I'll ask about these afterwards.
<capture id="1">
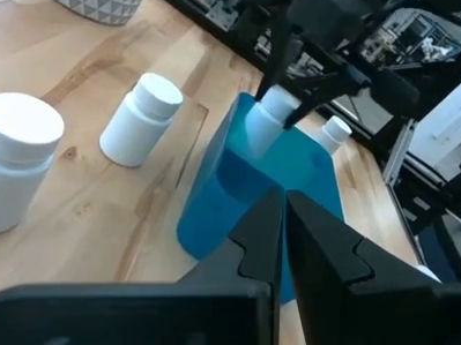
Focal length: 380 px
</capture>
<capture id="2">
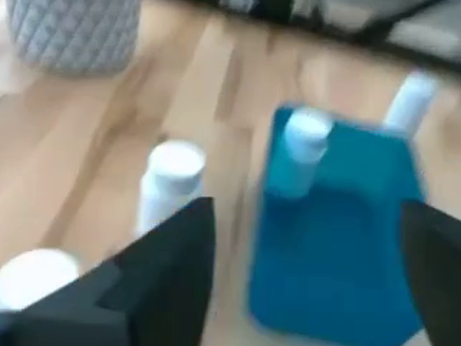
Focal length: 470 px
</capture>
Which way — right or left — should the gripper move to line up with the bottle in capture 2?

right

